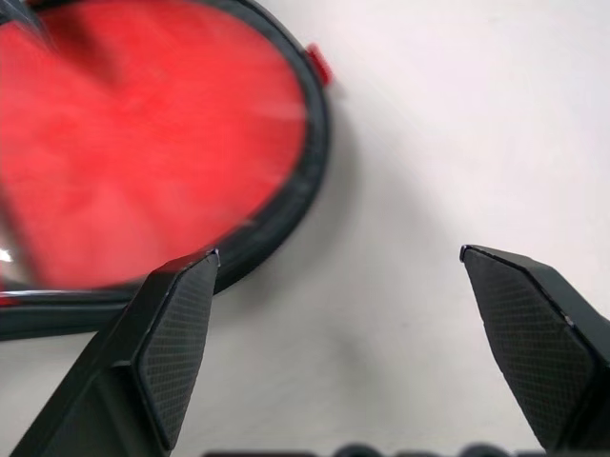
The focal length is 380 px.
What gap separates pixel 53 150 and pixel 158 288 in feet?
0.412

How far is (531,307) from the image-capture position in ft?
0.239

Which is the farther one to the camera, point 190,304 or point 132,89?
point 132,89

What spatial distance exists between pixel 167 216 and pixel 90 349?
0.321 feet

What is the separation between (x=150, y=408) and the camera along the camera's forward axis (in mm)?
62

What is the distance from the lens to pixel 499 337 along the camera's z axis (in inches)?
3.35

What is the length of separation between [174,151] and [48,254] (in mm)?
64

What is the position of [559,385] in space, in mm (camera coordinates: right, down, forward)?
(46, 28, 65)

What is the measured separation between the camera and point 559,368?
0.065 meters

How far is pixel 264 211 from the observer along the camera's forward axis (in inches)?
6.13

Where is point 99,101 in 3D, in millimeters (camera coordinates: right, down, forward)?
(-90, -57, 171)

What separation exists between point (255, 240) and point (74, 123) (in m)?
0.098

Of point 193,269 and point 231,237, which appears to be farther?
point 231,237

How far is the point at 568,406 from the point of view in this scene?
64mm

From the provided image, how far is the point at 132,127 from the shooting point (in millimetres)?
168

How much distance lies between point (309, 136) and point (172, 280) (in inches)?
4.54

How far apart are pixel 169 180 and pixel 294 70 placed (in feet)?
0.269

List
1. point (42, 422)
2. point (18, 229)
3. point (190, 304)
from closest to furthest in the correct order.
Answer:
point (42, 422) → point (190, 304) → point (18, 229)

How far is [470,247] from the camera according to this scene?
0.103m

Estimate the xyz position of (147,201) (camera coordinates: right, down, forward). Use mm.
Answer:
(-62, -10, 156)

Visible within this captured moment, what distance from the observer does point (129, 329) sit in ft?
0.207

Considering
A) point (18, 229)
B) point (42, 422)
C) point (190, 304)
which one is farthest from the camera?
point (18, 229)

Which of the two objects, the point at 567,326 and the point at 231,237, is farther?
the point at 231,237
